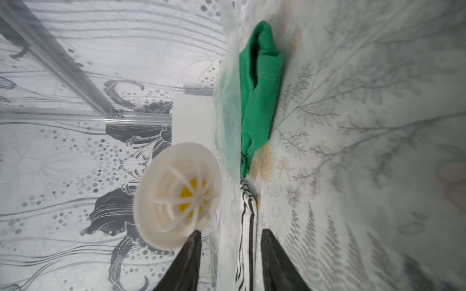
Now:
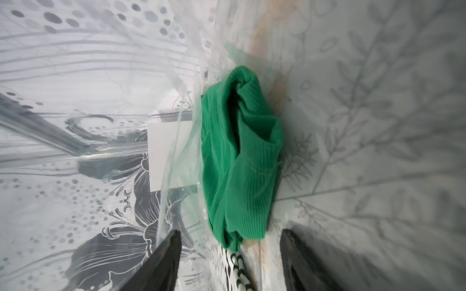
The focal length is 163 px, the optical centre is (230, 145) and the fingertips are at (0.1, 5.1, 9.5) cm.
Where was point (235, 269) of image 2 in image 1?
[241, 189]
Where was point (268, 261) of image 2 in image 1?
[273, 171]
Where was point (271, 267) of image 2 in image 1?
[274, 173]
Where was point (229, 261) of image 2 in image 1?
[236, 190]
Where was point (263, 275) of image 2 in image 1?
[263, 188]
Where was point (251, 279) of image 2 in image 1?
[253, 193]
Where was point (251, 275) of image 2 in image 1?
[253, 192]
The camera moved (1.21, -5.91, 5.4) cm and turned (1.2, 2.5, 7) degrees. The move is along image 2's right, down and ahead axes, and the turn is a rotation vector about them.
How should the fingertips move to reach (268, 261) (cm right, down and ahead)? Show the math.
In image 1: (273, 171)
Lens distortion: small
Without the rotation = (273, 171) rotated by (-1.2, -2.5, -7) degrees = (269, 169)
Disparity in y = 169 − 261 = -92 px
Pixels from centre = 169 − 145 = 24 px
Depth = (focal length × move down − pixels from centre × move ahead) ÷ disparity = (163 × (-5.91) − 24 × 5.4) ÷ (-92) = (-963.33 − 129.6) ÷ (-92) = -1092.93 ÷ (-92) = 11.9 cm
Right of the camera ≈ 2.8 cm
Down from the camera ≈ 7.9 cm
From the fingertips = (right, down, depth) − fingertips = (2.8, 7.9, 11.9) − (0.1, 5.1, 9.5) = (2.7, 2.8, 2.4) cm
Between the fingers? no
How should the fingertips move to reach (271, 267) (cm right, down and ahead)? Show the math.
In image 1: (274, 173)
Lens distortion: small
Without the rotation = (274, 173) rotated by (-1.2, -2.5, -7) degrees = (270, 171)
Disparity in y = 171 − 267 = -96 px
Pixels from centre = 171 − 145 = 26 px
Depth = (focal length × move down − pixels from centre × move ahead) ÷ disparity = (163 × (-5.91) − 26 × 5.4) ÷ (-96) = (-963.33 − 140.4) ÷ (-96) = -1103.73 ÷ (-96) = 11.5 cm
Right of the camera ≈ 2.9 cm
Down from the camera ≈ 8.0 cm
From the fingertips = (right, down, depth) − fingertips = (2.9, 8.0, 11.5) − (0.1, 5.1, 9.5) = (2.8, 2.9, 2.0) cm
Between the fingers? no
